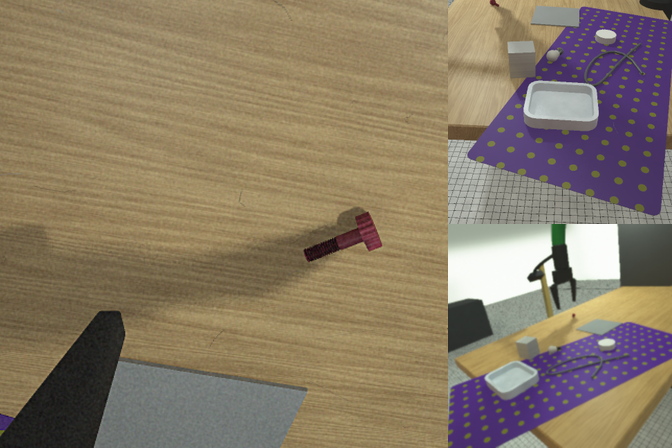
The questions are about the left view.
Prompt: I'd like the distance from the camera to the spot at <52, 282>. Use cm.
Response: 21.8 cm

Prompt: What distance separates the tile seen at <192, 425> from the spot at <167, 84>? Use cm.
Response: 18.8 cm

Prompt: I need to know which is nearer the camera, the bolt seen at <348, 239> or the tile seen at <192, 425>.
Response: the bolt

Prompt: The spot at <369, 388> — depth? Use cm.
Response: 24.8 cm

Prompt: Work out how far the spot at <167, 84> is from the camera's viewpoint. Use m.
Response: 0.165 m

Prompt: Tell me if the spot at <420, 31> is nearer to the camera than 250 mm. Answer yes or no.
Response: yes

